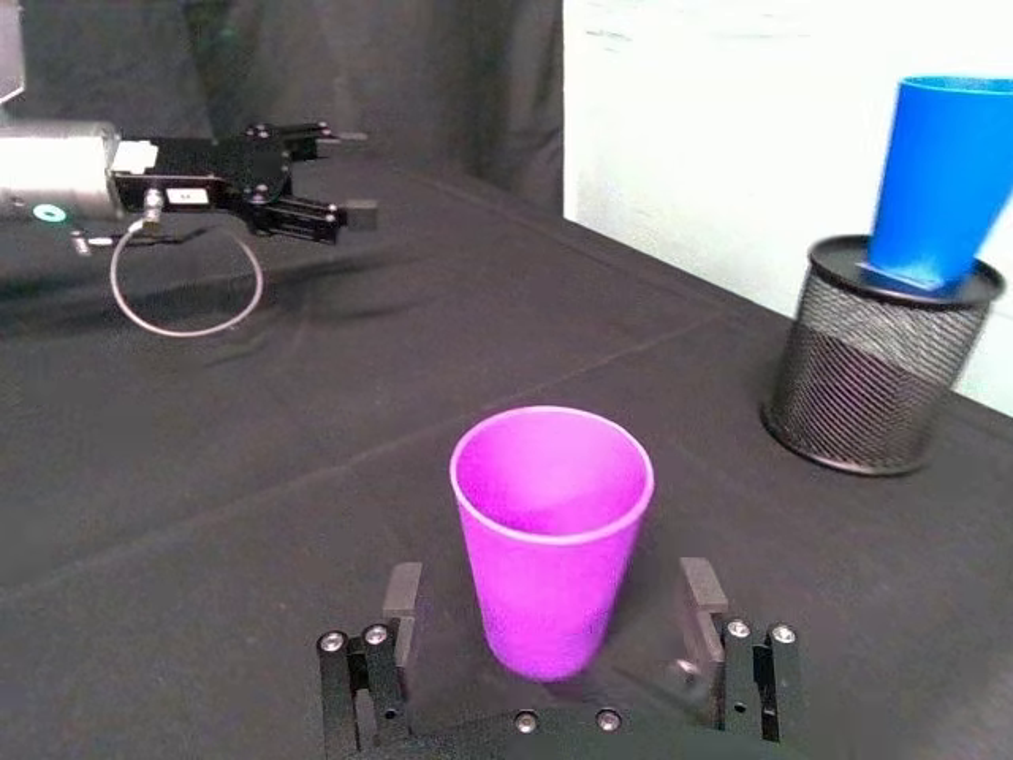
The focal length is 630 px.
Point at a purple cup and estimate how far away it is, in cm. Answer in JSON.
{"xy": [554, 483], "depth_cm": 23.4}
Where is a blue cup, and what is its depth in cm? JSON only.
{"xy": [947, 174], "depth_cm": 26.3}
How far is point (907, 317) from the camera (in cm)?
27.2
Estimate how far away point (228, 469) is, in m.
0.318
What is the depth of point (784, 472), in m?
0.319
